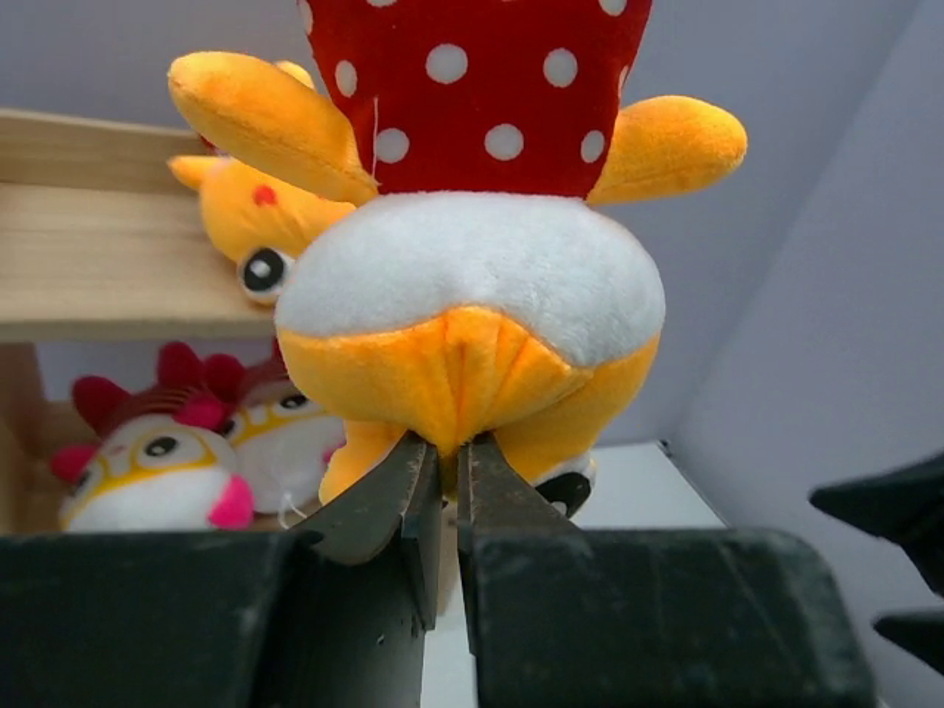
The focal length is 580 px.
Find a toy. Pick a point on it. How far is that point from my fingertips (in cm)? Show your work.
Where the fingertips would meet: pixel (453, 425), depth ≈ 14.9 cm
Toy: pixel (158, 471), depth ≈ 38.9 cm
Forward = object depth - fingertip depth = 38.9 - 14.9 = 24.0 cm
Right of the fingertips ≈ -21.0 cm
Down from the fingertips ≈ 5.8 cm
Distance = √(forward² + right² + down²) = √(24.0² + (-21.0)² + 5.8²) = 32.4 cm
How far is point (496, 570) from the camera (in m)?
0.033
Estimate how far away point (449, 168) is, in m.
0.124
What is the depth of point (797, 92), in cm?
72.4
